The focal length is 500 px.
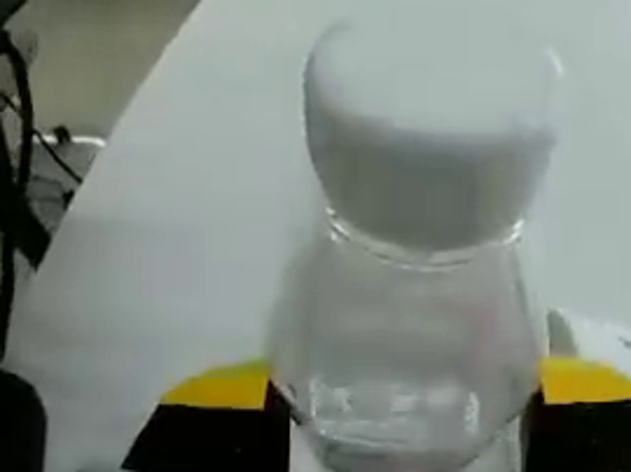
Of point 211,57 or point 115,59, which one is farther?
point 115,59

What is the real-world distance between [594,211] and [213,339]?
21.8 centimetres

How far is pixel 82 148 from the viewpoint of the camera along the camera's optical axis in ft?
4.839

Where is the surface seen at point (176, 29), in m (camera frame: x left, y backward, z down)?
(0.620, -1.911, -0.841)

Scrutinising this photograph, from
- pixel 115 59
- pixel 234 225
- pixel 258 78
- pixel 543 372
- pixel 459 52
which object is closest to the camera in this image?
pixel 459 52

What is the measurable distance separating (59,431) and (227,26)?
13.80 inches

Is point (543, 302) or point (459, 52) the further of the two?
point (543, 302)

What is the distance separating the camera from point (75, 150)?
57.70 inches

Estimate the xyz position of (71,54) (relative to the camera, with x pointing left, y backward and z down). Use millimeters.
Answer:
(1096, -1860, -716)

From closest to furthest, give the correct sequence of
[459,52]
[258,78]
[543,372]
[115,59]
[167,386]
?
[459,52], [543,372], [167,386], [258,78], [115,59]

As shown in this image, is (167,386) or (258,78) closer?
(167,386)

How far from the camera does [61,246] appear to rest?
264mm

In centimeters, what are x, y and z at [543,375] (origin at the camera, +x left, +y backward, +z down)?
(-4.5, -9.1, 3.0)

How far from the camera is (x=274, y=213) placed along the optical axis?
0.271 metres

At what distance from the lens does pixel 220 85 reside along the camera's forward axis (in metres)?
0.352

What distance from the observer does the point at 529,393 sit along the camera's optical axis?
8.7 centimetres

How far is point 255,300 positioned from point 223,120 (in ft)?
0.467

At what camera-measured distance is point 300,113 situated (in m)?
0.324

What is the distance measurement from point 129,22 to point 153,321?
2157 millimetres

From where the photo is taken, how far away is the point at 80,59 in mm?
1820

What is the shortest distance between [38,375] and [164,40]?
75.21 inches

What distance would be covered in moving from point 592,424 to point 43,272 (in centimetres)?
27.1

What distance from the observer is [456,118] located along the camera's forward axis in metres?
0.052
